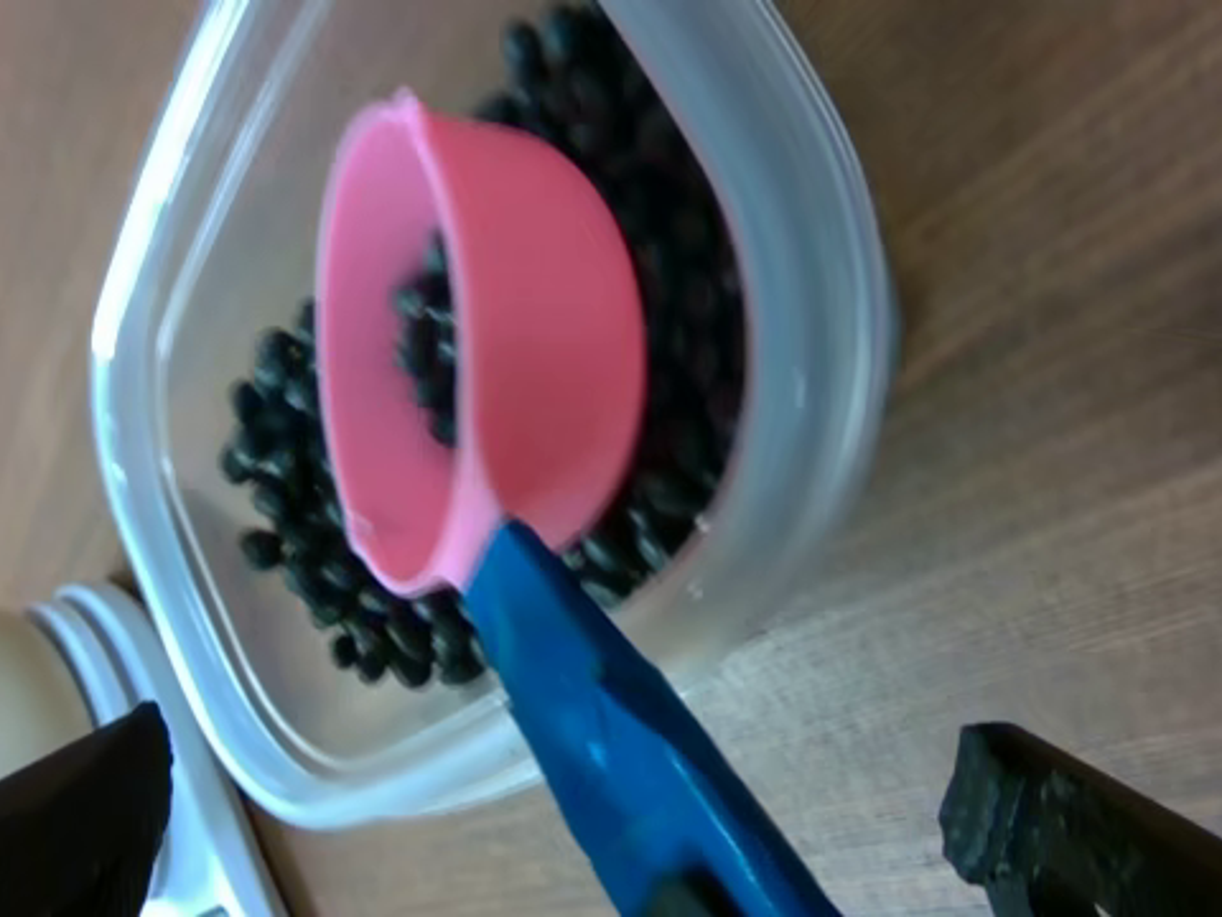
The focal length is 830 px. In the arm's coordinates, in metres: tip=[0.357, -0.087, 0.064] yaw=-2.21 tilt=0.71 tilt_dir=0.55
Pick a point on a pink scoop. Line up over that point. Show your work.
Pink scoop: at (459, 177)
Going straight down, the gripper lands at: (831, 584)
Offset right in the image ≈ -0.027 m
Offset up in the image ≈ 0.068 m
Image right, in the arm's axes = (cos(yaw), sin(yaw)) = (cos(-2.21), sin(-2.21)) = (-0.597, -0.803)
Image up, in the arm's axes = (-sin(yaw), cos(yaw)) = (0.803, -0.597)
Move = offset right × image right + offset up × image up = -0.027 × (-0.597, -0.803) + 0.068 × (0.803, -0.597) = (0.071, -0.019) m
New position = tip + move = (0.357, -0.087) + (0.071, -0.019) = (0.428, -0.106) m
Length of the move = √(0.071² + (-0.019)²) = 0.073 m
Lined up already (within 0.02 m)? 0.073 ≥ 0.02, so no
